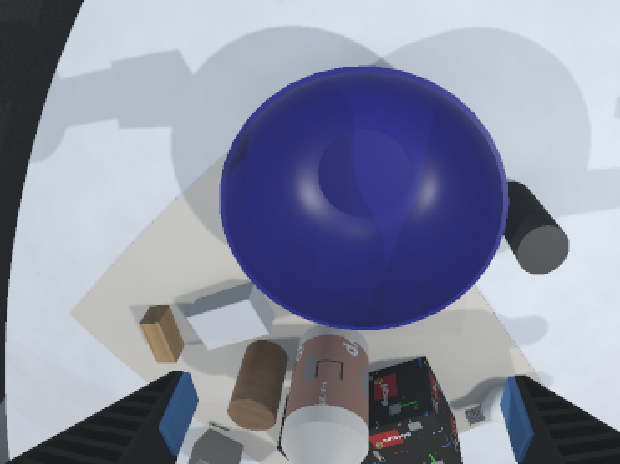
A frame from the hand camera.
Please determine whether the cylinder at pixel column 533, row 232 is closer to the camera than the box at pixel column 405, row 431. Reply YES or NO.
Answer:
YES
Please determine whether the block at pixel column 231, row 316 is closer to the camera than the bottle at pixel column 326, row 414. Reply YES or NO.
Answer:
NO
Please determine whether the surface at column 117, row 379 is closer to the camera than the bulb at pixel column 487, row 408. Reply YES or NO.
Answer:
NO
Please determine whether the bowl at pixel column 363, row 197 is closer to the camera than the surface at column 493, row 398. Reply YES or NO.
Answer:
YES
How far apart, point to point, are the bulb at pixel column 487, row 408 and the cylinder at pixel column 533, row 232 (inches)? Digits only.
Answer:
8.2
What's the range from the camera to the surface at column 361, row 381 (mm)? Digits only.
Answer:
308
